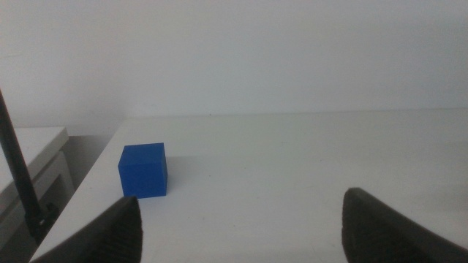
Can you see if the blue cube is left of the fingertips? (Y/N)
Y
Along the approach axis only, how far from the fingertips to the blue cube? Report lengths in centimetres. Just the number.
25.5
